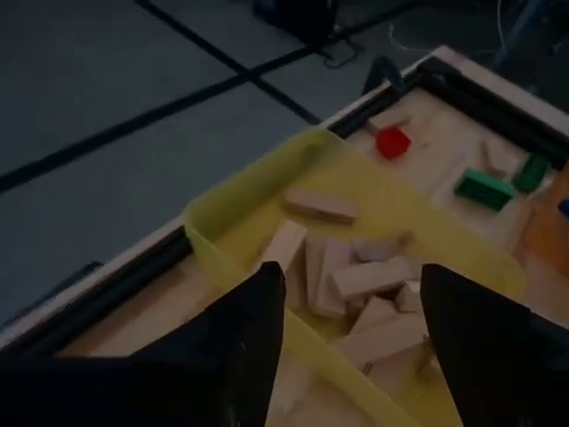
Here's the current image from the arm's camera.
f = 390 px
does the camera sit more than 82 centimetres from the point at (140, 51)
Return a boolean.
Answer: True
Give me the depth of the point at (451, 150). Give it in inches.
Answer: Approximately 20.8 inches
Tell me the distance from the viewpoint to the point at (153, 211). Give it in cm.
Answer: Approximately 140.6 centimetres
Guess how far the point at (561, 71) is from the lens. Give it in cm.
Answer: Approximately 247.5 centimetres
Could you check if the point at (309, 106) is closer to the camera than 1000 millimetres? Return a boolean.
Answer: False
